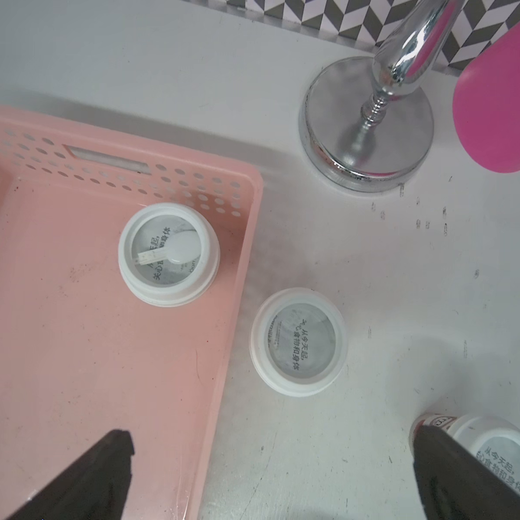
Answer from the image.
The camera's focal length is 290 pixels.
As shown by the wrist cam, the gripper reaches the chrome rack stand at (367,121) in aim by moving up.
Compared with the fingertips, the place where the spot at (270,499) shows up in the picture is lower.
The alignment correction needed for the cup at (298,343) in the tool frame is 1.1 in right and 1.9 in down.
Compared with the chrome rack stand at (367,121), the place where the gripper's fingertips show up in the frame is lower.
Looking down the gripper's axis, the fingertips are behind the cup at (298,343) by 4.1 in.
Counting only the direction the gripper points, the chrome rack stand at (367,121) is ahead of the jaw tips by 11.3 in.
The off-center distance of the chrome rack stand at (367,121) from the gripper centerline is 4.7 in right.
